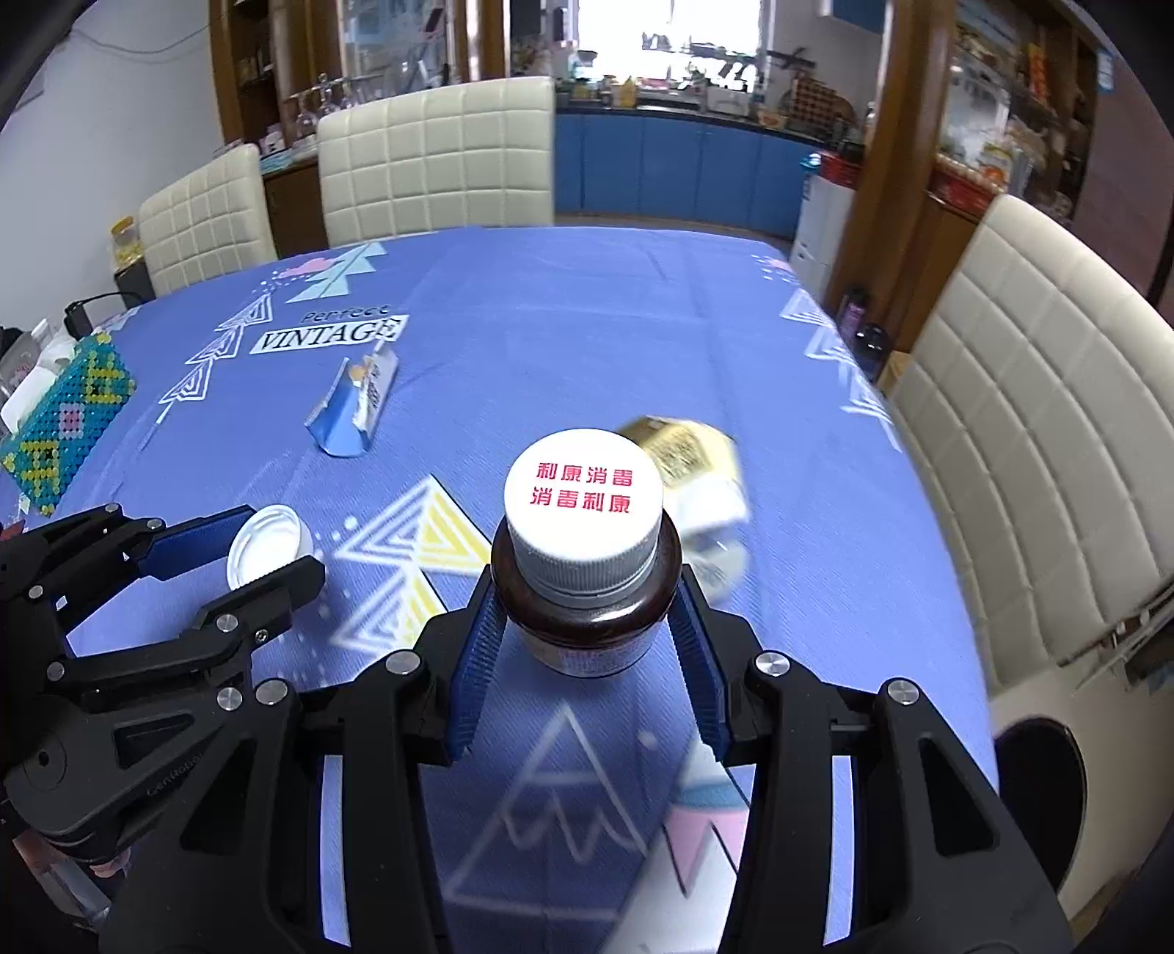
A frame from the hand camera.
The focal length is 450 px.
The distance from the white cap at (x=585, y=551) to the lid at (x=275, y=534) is 0.14 metres.
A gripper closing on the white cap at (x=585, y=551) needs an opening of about 0.03 metres.
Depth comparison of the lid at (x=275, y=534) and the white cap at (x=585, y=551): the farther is the lid.
